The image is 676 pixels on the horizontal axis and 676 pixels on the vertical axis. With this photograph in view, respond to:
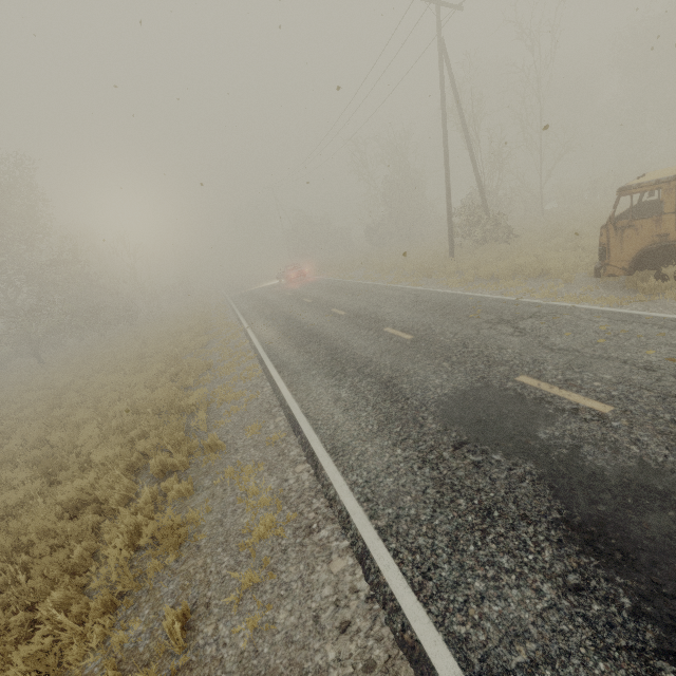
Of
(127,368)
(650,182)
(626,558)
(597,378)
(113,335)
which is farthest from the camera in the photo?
(113,335)

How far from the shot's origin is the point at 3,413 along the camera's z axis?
1394cm

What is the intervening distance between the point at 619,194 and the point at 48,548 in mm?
13720

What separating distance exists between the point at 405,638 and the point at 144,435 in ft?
27.1

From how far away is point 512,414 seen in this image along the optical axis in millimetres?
5117

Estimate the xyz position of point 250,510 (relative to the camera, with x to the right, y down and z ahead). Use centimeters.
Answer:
(-134, 266, 521)

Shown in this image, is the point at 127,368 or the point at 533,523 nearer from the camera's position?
the point at 533,523

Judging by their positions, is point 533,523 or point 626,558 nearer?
point 626,558

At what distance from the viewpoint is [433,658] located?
9.14 feet

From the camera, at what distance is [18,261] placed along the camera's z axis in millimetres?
21703

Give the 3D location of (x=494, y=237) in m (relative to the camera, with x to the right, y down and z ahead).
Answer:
(8.95, -5.75, 19.28)

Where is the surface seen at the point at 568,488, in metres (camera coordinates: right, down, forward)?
(2.55, 1.66, 3.73)

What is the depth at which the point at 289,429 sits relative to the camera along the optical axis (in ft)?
23.1

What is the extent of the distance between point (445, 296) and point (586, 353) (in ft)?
21.3

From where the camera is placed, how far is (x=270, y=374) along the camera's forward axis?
1010cm

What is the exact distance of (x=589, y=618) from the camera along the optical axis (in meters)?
2.68

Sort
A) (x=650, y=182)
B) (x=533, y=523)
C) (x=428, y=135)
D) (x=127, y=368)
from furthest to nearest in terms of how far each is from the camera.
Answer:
(x=428, y=135) → (x=127, y=368) → (x=650, y=182) → (x=533, y=523)

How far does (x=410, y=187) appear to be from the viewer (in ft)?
109

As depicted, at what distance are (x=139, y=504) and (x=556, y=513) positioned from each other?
6.14 meters

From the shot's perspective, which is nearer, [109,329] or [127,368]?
[127,368]

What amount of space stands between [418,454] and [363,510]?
1.16 m
